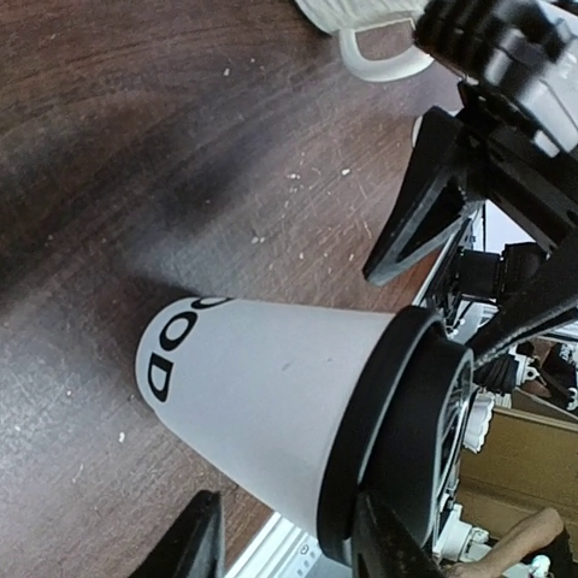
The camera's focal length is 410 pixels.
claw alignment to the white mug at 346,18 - 36mm to the right, 159mm up
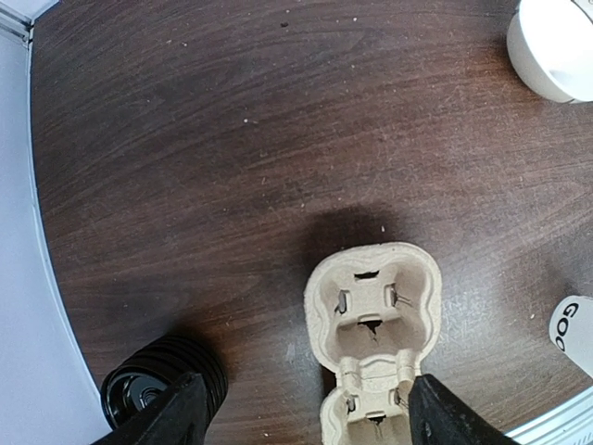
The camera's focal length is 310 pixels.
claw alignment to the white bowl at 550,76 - 202mm to the right, 129mm up
